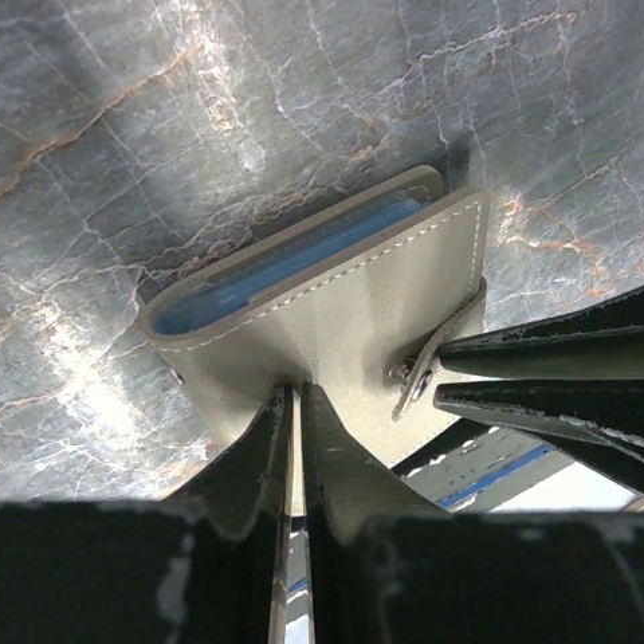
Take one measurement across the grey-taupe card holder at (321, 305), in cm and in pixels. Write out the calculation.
Physical size ≈ 7.8 cm
Edge pixels: (199, 414), (480, 278)
Size in the image = √((480 − 199)² + (414 − 278)²) = 312 px
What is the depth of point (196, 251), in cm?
12.1
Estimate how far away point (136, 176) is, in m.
0.103
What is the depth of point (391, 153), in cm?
12.6
